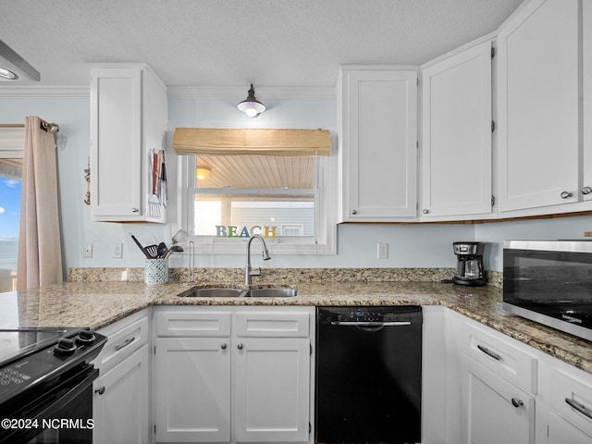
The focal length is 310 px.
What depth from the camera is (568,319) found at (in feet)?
3.66

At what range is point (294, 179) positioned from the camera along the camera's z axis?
2477 mm

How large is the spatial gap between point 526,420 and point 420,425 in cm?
72

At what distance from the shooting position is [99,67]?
2047 mm

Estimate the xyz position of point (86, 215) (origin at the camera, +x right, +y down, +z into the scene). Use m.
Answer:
(-1.60, -0.05, 2.40)

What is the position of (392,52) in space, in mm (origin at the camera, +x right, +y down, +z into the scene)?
(594, -1043, 1928)

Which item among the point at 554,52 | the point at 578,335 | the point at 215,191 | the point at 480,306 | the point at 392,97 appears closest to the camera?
the point at 578,335

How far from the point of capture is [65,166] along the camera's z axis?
2391mm

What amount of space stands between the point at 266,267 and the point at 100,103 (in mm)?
1582

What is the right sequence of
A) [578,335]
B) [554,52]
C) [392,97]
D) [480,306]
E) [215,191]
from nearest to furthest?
1. [578,335]
2. [554,52]
3. [480,306]
4. [392,97]
5. [215,191]

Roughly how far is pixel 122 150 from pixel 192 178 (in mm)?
541

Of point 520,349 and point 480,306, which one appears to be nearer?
point 520,349

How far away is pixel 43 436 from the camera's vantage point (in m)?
0.87

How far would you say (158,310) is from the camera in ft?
5.77

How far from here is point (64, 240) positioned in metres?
2.38

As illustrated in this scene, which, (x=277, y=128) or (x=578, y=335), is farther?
(x=277, y=128)

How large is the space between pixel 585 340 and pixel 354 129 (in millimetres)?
1532

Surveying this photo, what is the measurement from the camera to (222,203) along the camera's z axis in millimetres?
2461

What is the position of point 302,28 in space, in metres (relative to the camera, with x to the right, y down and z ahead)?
(0.04, -1.04, 1.69)

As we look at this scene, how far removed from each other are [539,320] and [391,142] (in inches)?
49.4

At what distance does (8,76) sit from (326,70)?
1671mm

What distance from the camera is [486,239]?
2.29m
